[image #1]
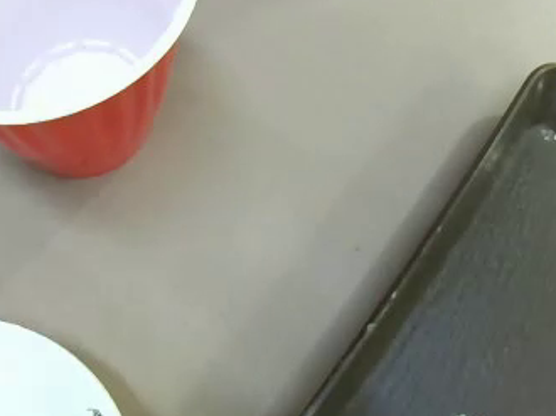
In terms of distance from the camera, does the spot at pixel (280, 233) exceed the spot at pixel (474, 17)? no
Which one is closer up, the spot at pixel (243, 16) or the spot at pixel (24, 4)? the spot at pixel (24, 4)
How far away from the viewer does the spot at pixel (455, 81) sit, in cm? 29.5 centimeters
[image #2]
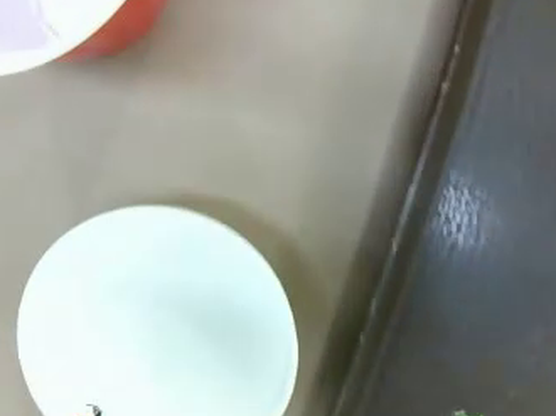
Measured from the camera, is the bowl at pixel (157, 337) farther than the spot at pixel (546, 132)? no
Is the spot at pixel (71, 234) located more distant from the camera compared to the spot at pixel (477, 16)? no
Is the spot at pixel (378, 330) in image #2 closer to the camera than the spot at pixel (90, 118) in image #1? no
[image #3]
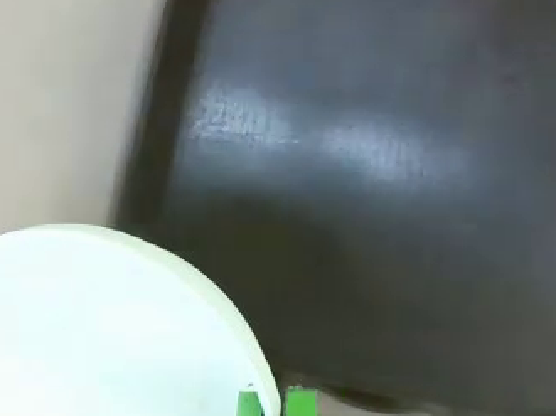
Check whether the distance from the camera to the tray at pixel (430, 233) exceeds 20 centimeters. yes
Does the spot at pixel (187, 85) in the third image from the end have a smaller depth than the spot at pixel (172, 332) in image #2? no
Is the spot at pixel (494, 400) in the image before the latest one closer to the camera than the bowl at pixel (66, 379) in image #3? no
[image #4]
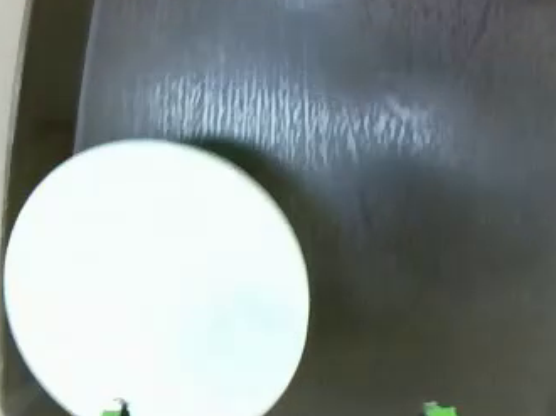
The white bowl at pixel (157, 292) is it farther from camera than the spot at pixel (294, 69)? no
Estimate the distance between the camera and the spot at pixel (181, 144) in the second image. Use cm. 26.7 centimeters
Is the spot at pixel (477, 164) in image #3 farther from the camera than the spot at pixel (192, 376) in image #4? yes
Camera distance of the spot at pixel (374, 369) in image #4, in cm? 25.9 centimeters
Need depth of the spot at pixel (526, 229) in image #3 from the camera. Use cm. 28.6 centimeters
